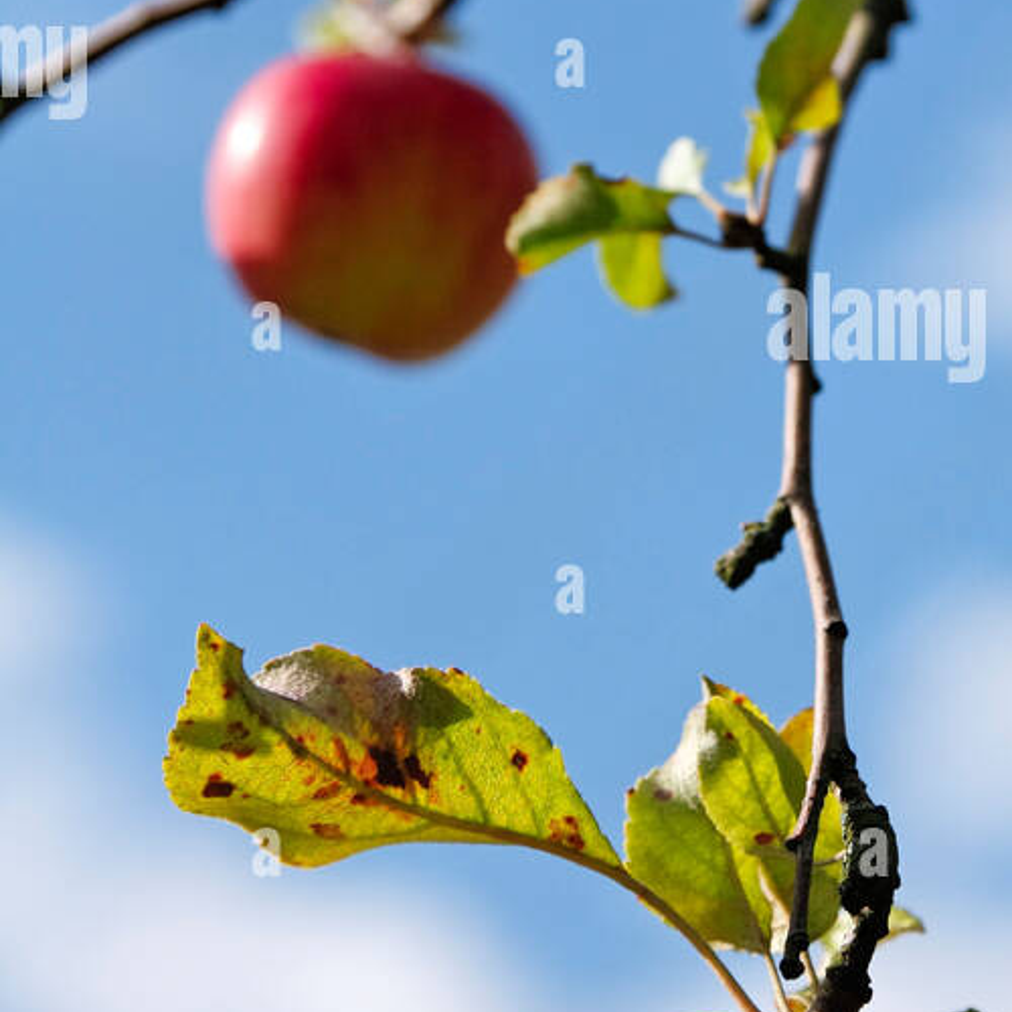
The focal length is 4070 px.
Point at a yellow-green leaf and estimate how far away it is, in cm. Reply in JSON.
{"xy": [373, 760], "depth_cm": 64.5}
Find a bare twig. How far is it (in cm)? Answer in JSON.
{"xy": [806, 492], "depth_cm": 63.5}
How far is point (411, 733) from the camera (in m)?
0.645
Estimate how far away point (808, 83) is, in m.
0.720
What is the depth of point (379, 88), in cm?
105.7
